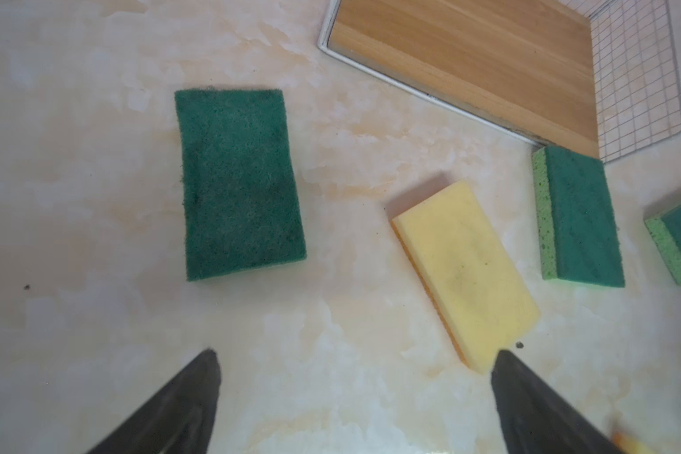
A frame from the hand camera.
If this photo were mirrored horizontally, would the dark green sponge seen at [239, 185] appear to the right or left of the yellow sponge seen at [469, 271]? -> right
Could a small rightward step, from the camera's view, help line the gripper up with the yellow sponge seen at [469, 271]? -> yes
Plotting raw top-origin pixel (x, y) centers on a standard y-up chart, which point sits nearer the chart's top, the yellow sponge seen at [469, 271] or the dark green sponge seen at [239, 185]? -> the yellow sponge
